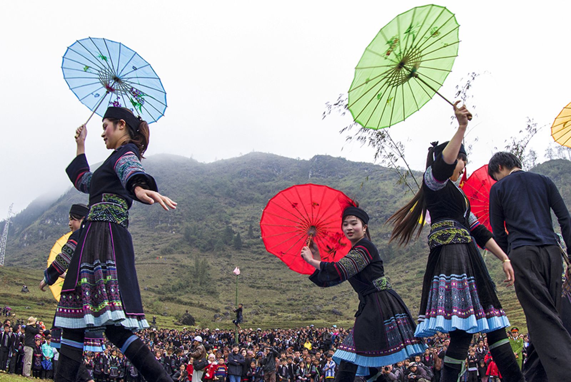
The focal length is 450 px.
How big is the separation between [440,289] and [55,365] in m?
15.1

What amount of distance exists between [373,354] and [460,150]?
1809mm

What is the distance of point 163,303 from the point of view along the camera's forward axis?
72062mm

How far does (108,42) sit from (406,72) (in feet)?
8.69

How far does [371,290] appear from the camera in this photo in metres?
3.77

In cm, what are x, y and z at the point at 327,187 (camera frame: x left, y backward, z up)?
(-47, -494, 4)

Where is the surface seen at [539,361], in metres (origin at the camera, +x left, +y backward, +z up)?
(-1.72, -3.02, -1.16)

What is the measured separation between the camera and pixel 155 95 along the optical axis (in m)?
4.36

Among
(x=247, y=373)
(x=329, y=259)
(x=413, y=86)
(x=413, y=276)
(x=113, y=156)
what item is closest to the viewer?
(x=113, y=156)

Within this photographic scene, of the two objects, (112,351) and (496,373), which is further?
(112,351)

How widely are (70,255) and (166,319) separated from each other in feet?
190

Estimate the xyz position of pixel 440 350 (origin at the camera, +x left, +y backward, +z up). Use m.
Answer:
(-5.19, -14.88, -5.33)

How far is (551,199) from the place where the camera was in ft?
10.5

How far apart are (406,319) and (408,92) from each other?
192 centimetres

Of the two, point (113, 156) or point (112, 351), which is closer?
point (113, 156)

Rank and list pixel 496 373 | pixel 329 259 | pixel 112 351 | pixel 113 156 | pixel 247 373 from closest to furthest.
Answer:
pixel 113 156, pixel 329 259, pixel 496 373, pixel 247 373, pixel 112 351

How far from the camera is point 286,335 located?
3123 cm

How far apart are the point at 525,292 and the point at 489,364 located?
11780 millimetres

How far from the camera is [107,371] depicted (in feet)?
57.0

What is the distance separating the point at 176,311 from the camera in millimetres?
66375

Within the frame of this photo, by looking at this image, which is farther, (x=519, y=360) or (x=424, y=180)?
(x=519, y=360)

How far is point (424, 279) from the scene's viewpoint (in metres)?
3.46

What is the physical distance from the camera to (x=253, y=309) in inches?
2817
